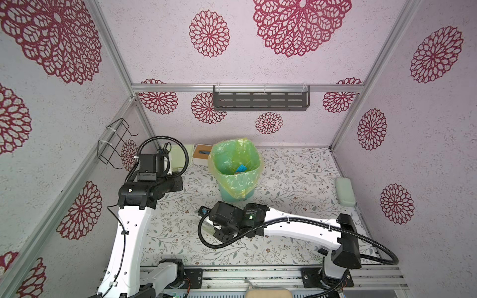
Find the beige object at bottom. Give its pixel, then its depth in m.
(250, 292), 0.702 m
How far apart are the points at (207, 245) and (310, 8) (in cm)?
92.9
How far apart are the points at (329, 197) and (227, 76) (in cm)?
82.7
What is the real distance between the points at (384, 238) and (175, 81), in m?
1.262
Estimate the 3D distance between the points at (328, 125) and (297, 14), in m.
0.641
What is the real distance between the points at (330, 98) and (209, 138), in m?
0.749
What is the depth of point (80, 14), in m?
0.656
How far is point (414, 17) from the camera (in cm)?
70.5
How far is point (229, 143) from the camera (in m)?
0.892
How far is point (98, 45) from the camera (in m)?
0.739
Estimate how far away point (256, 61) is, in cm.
86.4
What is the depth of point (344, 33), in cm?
78.1
